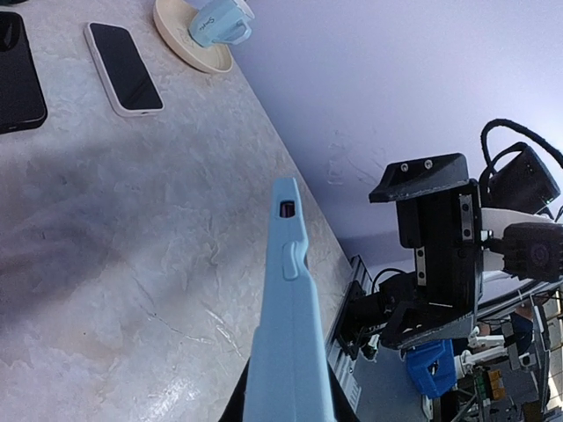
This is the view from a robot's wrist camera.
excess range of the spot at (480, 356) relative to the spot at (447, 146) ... 47 cm
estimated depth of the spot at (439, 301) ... 23 cm
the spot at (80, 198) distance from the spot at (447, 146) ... 68 cm
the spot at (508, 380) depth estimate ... 274 cm
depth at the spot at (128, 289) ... 23 cm
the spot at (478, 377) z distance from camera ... 304 cm
